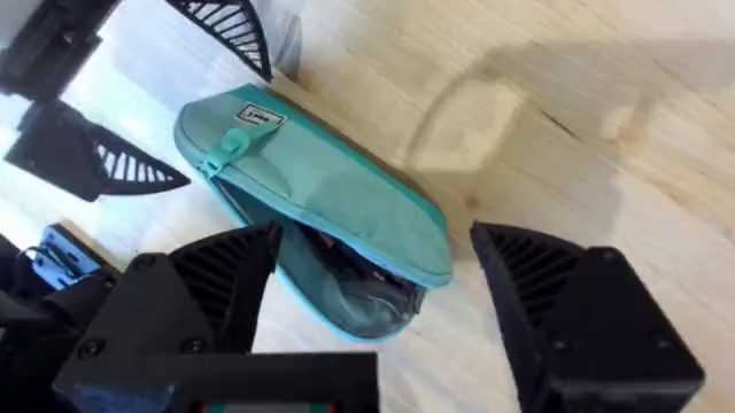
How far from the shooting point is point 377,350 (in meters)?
0.392

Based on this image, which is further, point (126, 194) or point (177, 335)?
point (126, 194)

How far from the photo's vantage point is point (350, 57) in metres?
0.332

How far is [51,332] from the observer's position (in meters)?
0.366

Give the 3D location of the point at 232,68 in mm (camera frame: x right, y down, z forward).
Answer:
(-121, -114, 363)

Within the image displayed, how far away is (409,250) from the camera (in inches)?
11.17

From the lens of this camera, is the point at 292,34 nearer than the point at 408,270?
No

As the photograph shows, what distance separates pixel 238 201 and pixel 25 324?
0.740 ft

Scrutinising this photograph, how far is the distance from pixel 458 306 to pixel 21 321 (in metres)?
0.362

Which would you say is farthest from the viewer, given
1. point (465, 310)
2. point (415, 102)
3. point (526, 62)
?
point (465, 310)

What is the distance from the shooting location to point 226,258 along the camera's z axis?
5.99 inches

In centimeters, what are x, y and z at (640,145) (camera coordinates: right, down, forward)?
(18.5, -3.8, 29.1)

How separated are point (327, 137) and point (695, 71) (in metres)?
0.252

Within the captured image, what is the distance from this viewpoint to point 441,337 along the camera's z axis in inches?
14.59

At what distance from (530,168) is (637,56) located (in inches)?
3.90

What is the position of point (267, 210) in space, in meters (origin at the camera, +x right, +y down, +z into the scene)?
(-0.077, 0.007, 0.306)

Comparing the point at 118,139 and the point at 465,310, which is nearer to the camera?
the point at 118,139

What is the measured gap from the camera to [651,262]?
308 millimetres

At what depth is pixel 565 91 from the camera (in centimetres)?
29.6

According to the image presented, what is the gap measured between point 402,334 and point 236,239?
0.255m

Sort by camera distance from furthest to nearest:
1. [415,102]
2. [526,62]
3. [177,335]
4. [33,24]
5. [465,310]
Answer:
[465,310] → [415,102] → [526,62] → [33,24] → [177,335]

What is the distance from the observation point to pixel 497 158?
0.320m

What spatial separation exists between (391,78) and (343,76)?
0.039 metres
